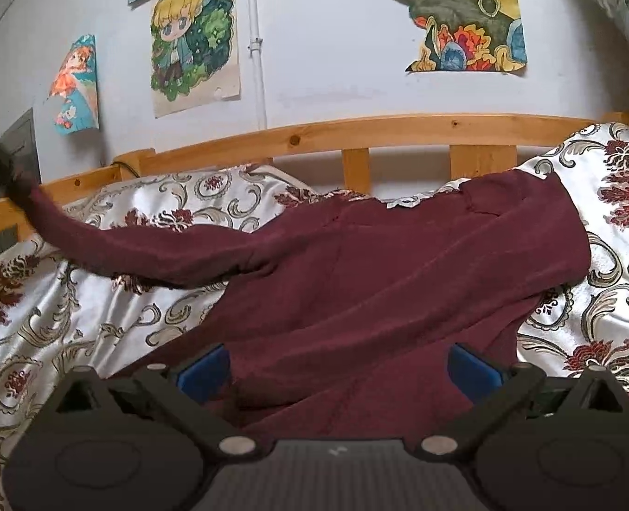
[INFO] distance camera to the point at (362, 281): 35 cm
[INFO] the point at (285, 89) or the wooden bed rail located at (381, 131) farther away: the point at (285, 89)
